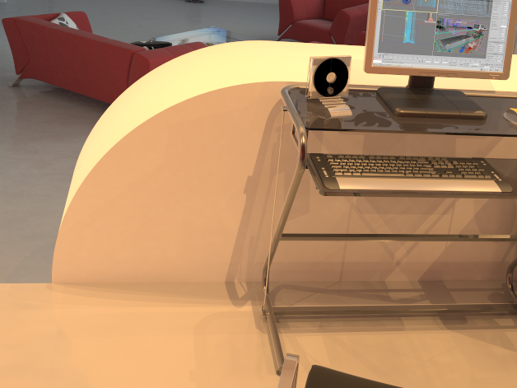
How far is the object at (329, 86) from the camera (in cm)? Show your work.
Opposite edges: (332, 56), (332, 117)
Actual size ≈ 17.7 cm
Size in the image = 117 - 56 = 61 px
Focal length ≈ 730 px
Depth = focal length × actual size / size in the image = 730 × 17.7 / 61 = 211.8 cm
